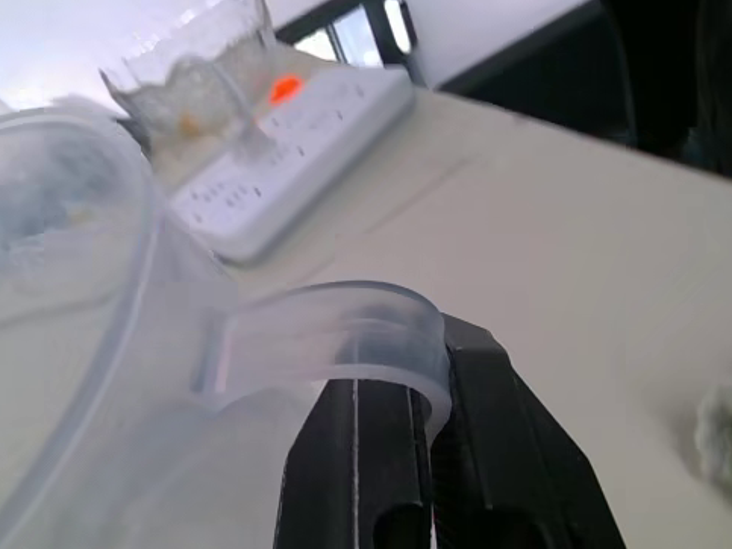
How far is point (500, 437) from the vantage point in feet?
0.214

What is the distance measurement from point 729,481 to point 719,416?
1.8cm

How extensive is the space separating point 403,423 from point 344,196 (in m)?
0.305

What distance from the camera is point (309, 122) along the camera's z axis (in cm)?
39.5

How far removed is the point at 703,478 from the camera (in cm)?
17.4

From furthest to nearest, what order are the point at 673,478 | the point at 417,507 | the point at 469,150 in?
the point at 469,150
the point at 673,478
the point at 417,507

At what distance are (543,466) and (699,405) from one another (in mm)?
152

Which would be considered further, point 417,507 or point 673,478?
point 673,478

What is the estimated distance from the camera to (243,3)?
1.700ft

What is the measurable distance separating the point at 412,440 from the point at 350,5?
89.2cm

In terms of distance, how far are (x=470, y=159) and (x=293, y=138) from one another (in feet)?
0.379

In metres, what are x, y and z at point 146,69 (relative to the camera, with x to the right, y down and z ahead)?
(-0.182, -0.170, 0.489)

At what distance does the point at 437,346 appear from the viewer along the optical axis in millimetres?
76

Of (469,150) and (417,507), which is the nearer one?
(417,507)

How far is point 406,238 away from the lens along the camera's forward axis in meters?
0.315

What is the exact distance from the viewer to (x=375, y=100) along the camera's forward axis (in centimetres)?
40.4

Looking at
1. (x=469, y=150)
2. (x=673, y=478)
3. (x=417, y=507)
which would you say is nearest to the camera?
(x=417, y=507)

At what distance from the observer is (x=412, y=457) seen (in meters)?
0.062

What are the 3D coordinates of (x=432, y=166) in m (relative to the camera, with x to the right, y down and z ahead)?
(0.038, -0.063, 0.357)

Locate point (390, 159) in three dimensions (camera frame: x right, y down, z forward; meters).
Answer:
(0.014, -0.070, 0.376)

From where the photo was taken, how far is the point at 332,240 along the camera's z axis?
0.333m

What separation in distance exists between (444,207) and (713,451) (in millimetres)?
182
